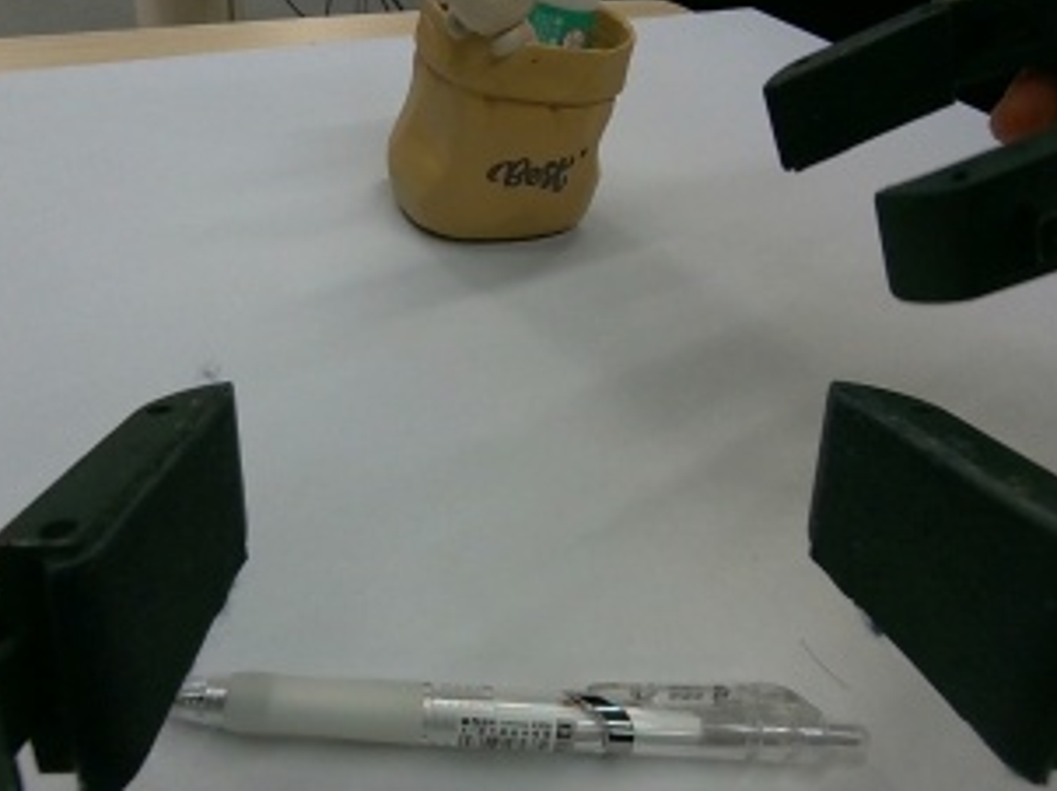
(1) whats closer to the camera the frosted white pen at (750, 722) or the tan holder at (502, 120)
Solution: The frosted white pen.
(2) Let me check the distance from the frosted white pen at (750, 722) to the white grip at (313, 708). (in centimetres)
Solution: 9.1 centimetres.
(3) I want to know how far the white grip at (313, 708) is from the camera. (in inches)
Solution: 5.9 inches.
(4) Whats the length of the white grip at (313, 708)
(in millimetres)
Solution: 39 millimetres.
